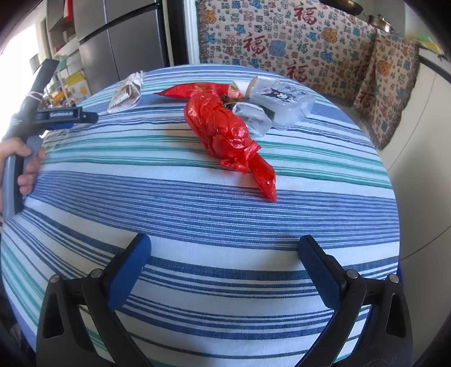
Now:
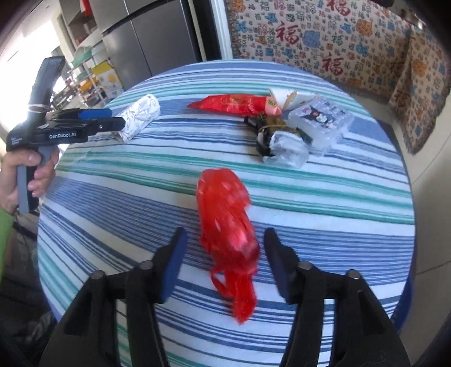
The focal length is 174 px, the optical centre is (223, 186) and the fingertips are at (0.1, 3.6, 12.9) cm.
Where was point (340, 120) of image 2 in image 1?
[301, 98]
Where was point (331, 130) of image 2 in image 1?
[291, 104]
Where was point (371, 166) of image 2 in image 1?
[337, 139]
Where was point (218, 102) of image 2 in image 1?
[182, 89]
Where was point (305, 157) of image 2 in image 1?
[268, 125]
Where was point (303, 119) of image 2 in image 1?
[264, 96]
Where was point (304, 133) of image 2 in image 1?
[266, 108]
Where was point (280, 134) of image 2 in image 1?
[242, 104]
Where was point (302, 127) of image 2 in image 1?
[263, 103]
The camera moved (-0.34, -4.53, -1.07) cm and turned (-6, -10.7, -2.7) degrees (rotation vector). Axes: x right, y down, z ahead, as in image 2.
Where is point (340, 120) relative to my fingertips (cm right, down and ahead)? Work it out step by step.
In image 1: (301, 98)
Lens distortion: too large to triangulate
Depth: about 16.0 cm
Right of the camera: about 13.9 cm
Down from the camera: about -7.8 cm
Offset = (right, down, depth) - fingertips = (13.9, -7.8, 16.0) - (0.1, 3.6, 12.9) = (13.8, -11.4, 3.1) cm
Between the fingers? no
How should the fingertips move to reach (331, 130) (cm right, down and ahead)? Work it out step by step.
In image 1: (291, 104)
Lens distortion: too large to triangulate
Depth: about 15.3 cm
Right of the camera: about 11.5 cm
Down from the camera: about -6.0 cm
Offset = (right, down, depth) - fingertips = (11.5, -6.0, 15.3) - (0.1, 3.6, 12.9) = (11.4, -9.6, 2.4) cm
Between the fingers? no
